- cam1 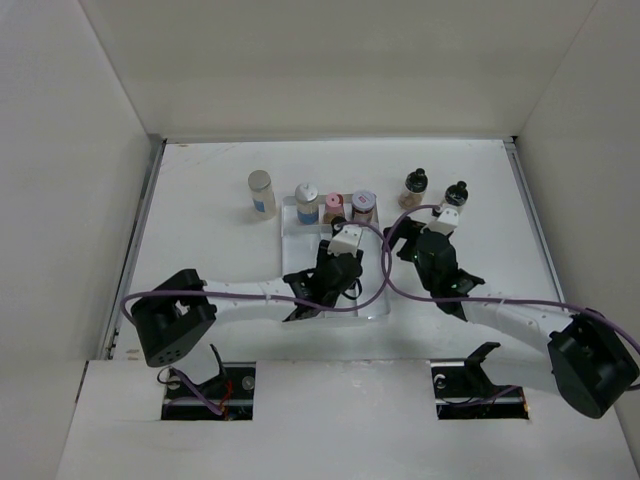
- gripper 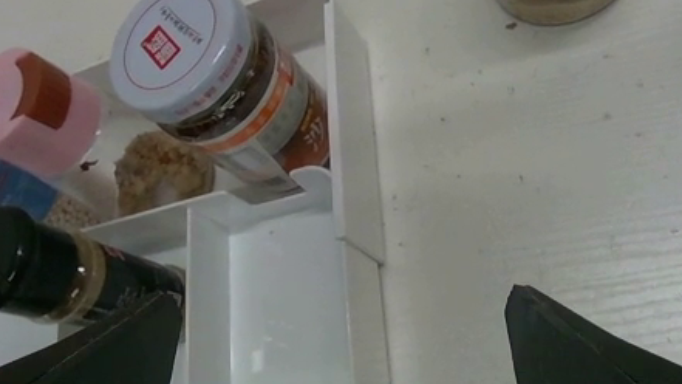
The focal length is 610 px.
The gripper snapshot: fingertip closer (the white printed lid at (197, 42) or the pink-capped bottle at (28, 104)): white printed lid
